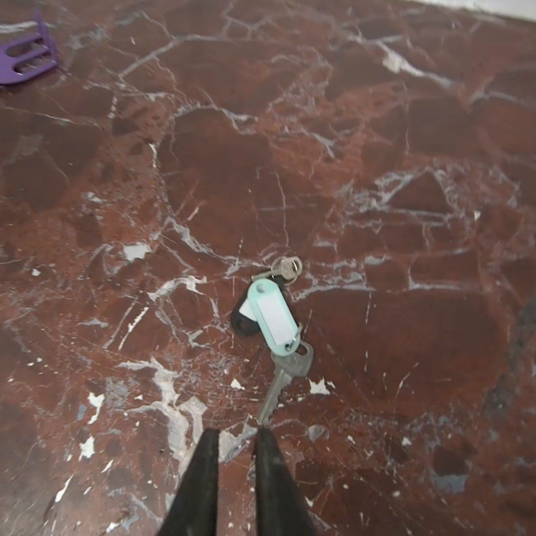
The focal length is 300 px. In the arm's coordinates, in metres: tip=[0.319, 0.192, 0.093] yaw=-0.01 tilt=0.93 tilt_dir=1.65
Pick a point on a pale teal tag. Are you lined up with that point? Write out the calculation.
Pale teal tag: pixel (272, 320)
Where the gripper would land if it went straight down: (247, 436)
Gap right in the picture: about 0.018 m
Gap up in the picture: about 0.062 m
Picture right, in the arm's axes = (cos(yaw), sin(yaw)) = (cos(-0.01), sin(-0.01)) = (1.000, -0.010)
Picture up, in the arm's axes = (-sin(yaw), cos(yaw)) = (0.010, 1.000)
Move = gap right * picture right + gap up * picture up = 0.018 * (1.000, -0.010) + 0.062 * (0.010, 1.000) = (0.019, 0.062) m
Target = tip + move = (0.319, 0.192) + (0.019, 0.062) = (0.338, 0.254) m
Distance to move = sqrt(0.019^2 + 0.062^2) = 0.065 m
Lined up (within 0.02 m)? 0.065 >= 0.02, so no
